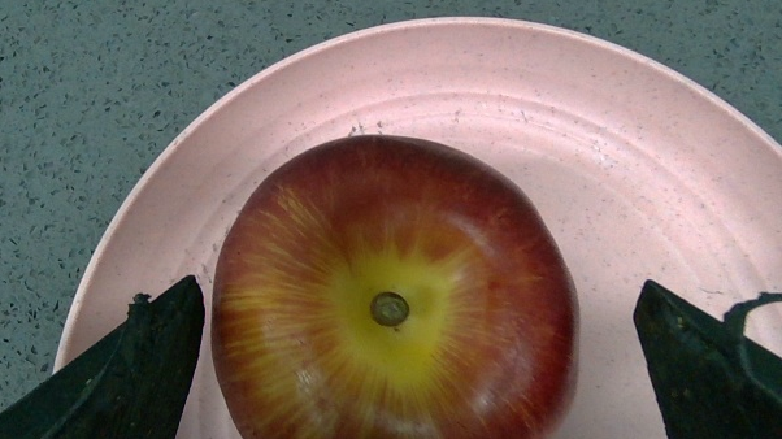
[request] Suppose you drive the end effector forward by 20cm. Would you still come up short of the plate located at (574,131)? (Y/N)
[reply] N.
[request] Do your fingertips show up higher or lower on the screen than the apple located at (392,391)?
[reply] The fingertips are higher in the image.
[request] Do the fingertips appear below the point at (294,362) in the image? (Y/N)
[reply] N.
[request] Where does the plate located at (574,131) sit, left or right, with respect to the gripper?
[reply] Compared with the jaws, the plate located at (574,131) is off to the right.
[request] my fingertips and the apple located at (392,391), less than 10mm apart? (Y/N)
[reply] N.
